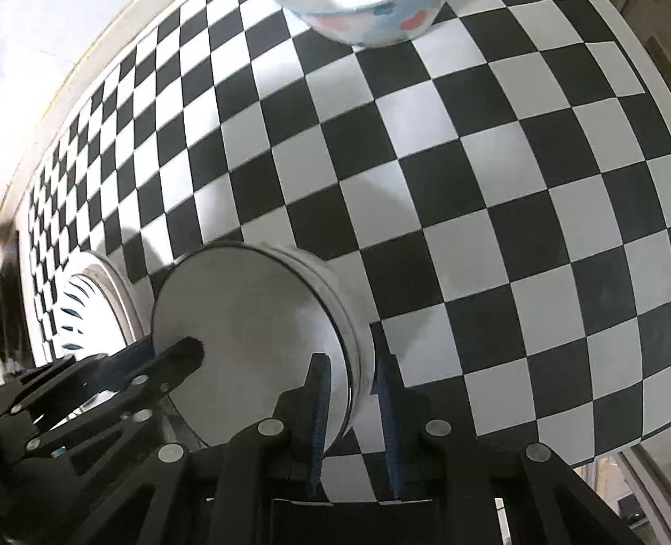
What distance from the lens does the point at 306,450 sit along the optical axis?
0.239 feet

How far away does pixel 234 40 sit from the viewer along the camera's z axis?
0.748 feet

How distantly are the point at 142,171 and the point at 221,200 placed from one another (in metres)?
0.119

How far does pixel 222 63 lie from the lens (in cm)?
23.3

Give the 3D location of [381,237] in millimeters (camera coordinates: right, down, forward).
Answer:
(27, -21, 194)

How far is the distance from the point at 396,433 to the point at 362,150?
6.55 inches

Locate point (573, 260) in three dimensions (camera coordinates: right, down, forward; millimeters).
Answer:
(135, -8, 154)

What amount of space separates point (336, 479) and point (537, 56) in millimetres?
330

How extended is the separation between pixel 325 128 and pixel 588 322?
0.205 metres

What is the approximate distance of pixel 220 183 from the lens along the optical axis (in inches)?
9.27

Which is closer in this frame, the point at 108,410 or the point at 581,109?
the point at 108,410

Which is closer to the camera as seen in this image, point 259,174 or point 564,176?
point 564,176

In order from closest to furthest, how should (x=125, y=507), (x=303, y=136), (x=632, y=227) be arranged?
(x=125, y=507) → (x=632, y=227) → (x=303, y=136)

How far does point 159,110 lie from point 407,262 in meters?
0.275

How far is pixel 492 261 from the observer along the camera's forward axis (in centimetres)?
17.2

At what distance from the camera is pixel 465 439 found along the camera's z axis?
6.9 cm

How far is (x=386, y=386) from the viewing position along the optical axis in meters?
0.098

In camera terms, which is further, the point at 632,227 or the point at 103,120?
the point at 103,120

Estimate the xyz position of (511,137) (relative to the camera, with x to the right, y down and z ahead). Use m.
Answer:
(0.101, -0.079, 0.162)

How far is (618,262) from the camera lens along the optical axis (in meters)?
0.141

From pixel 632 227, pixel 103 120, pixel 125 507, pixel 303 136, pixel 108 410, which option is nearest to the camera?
pixel 125 507

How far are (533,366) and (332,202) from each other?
0.525ft

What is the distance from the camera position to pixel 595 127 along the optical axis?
13.9 centimetres
